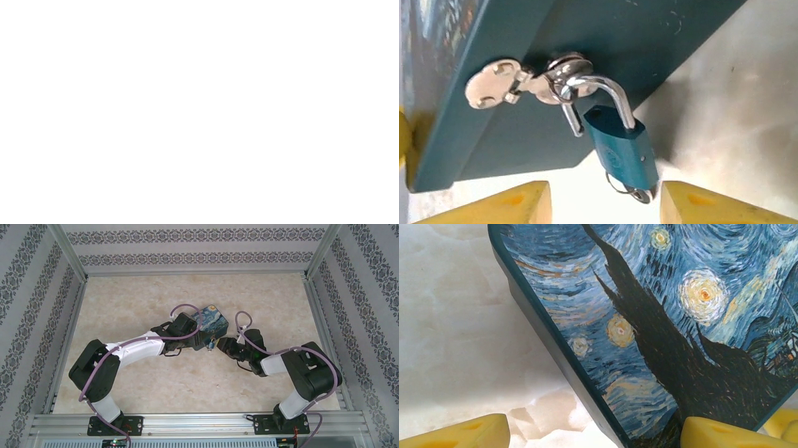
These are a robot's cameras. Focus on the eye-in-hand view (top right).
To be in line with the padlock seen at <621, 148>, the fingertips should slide 0.005 m right.
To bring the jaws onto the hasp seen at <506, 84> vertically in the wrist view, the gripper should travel 0.023 m up.
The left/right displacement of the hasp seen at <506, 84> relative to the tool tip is 0.027 m left.
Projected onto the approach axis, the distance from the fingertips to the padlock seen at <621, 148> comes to 0.022 m.
